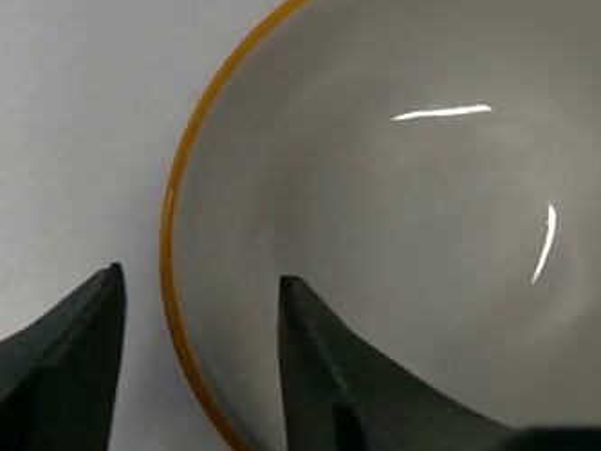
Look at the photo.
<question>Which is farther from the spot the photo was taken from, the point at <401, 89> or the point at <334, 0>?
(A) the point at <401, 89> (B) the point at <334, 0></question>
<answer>A</answer>
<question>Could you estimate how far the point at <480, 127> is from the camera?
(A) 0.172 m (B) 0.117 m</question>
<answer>A</answer>
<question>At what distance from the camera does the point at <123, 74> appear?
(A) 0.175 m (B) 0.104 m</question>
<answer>A</answer>
